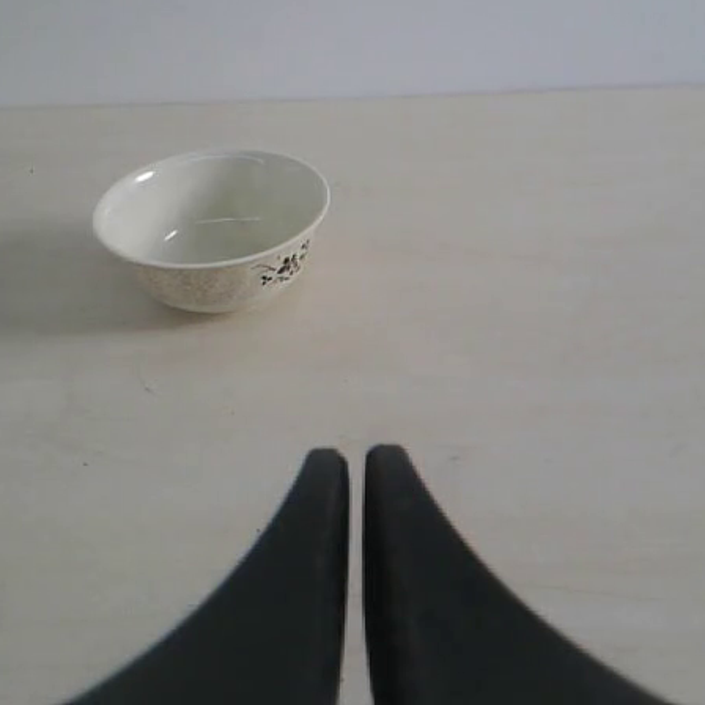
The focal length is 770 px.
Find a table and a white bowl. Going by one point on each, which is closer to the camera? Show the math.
Table: pixel (612, 343), depth ≈ 40.1 cm
White bowl: pixel (213, 224), depth ≈ 47.4 cm
Compare the depths: 40.1 < 47.4
Closer to the camera: table
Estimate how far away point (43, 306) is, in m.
0.43
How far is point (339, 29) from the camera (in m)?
0.64
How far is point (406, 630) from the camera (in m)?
0.07
